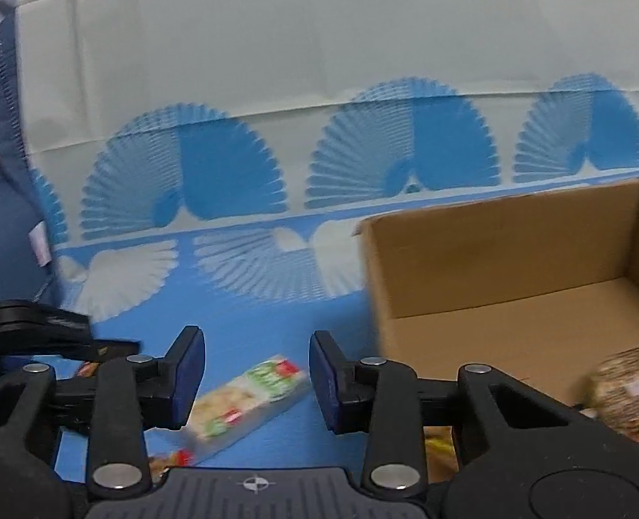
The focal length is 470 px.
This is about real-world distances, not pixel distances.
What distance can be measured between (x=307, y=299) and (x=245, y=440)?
0.187 metres

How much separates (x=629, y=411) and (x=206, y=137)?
1.747 feet

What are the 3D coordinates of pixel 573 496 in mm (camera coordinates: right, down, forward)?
(36, 33, 52)

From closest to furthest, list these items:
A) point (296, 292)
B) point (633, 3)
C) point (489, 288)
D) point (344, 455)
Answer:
point (344, 455) → point (489, 288) → point (296, 292) → point (633, 3)

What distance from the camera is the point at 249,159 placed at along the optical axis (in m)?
0.581

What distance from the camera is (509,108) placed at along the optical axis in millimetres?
601

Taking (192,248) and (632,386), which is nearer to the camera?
(632,386)

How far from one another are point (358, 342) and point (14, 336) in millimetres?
294

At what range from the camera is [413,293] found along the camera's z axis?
0.399 meters

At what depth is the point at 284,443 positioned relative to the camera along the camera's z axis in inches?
13.57

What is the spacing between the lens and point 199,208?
0.592m

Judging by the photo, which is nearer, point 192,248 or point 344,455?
point 344,455

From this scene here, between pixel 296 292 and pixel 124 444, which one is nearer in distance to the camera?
pixel 124 444

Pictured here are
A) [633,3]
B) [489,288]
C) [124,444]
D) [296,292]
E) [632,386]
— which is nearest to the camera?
[124,444]

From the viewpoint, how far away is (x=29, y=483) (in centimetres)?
4.9

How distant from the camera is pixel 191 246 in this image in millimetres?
596

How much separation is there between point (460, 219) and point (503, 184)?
0.318m

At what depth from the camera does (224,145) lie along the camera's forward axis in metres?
0.572

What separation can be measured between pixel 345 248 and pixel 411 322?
0.619 ft

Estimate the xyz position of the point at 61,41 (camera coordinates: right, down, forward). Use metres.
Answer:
(-0.334, -0.287, 0.504)

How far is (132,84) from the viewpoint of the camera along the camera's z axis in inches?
21.03

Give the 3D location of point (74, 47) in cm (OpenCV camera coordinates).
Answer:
(-31.5, -27.6, 50.9)

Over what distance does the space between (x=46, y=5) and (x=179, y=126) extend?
0.867ft
